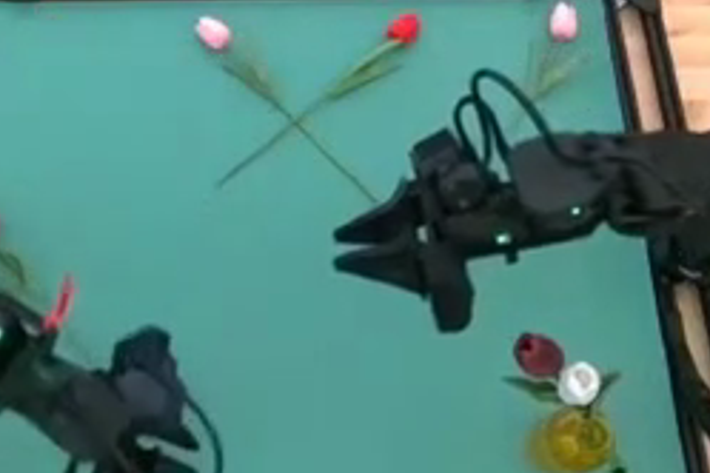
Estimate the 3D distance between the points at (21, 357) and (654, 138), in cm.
52.5
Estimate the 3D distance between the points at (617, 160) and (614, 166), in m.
0.004
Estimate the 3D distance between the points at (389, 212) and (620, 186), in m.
0.187
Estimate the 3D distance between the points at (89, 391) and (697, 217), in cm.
61.8
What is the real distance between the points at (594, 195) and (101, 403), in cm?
39.4
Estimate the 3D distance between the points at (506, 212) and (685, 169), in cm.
13.9
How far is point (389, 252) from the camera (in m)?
0.717
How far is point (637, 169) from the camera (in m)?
0.702
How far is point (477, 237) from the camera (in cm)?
71.6
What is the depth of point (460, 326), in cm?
67.7
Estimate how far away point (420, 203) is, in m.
0.770
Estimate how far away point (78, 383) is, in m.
0.683
